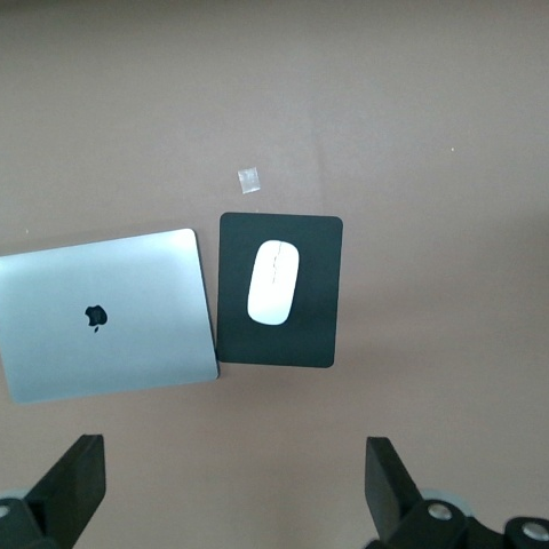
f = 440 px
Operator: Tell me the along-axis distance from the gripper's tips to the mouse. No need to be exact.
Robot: 43 cm
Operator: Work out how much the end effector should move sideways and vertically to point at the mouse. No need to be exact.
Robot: Right: 2 cm, up: 1 cm
